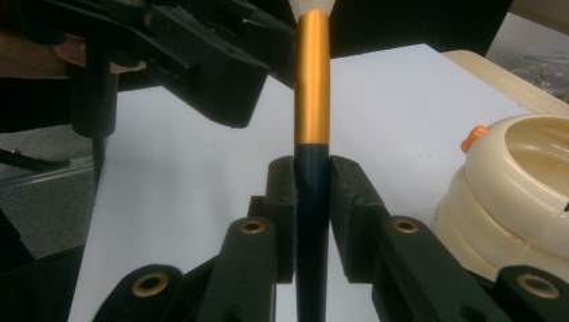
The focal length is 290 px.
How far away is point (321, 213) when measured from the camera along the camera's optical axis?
0.287 ft

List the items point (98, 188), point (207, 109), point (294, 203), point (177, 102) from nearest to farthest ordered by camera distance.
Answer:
1. point (294, 203)
2. point (207, 109)
3. point (98, 188)
4. point (177, 102)

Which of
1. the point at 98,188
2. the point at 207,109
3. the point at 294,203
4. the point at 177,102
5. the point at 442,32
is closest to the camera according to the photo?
the point at 294,203

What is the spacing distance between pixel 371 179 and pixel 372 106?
0.127 meters

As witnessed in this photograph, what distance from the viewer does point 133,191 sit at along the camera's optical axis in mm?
283

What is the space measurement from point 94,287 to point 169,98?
0.836 feet

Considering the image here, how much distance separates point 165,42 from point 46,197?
138.9cm

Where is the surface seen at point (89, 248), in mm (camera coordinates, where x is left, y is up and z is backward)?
(161, -73, -240)

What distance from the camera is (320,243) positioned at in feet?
0.292

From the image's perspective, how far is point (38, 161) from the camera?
121.0 centimetres

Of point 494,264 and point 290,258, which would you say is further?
point 494,264

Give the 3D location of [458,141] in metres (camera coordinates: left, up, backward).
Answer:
(-0.194, 0.021, -0.323)

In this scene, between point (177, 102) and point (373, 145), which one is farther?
point (177, 102)

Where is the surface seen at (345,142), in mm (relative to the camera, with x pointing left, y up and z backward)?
(-68, 20, -325)

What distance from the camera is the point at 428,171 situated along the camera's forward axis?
291mm

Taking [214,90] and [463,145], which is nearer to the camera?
[214,90]

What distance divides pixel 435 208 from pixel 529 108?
272 mm

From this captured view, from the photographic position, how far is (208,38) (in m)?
0.085

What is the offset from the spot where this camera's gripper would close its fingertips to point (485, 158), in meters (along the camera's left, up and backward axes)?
(-0.111, 0.008, -0.060)

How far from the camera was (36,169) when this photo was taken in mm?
1210

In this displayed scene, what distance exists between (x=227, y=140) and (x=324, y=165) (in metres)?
0.261

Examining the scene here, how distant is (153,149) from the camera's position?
32.5 cm

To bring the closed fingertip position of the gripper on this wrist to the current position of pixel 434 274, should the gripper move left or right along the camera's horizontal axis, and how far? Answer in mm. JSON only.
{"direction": "right", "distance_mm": 18}

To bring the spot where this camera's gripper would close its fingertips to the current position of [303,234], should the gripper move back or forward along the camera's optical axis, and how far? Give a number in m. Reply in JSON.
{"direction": "back", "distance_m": 0.024}

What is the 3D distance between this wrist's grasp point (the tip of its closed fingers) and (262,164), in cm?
19.4

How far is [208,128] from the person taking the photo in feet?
1.148

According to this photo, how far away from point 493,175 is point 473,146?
2.7 cm
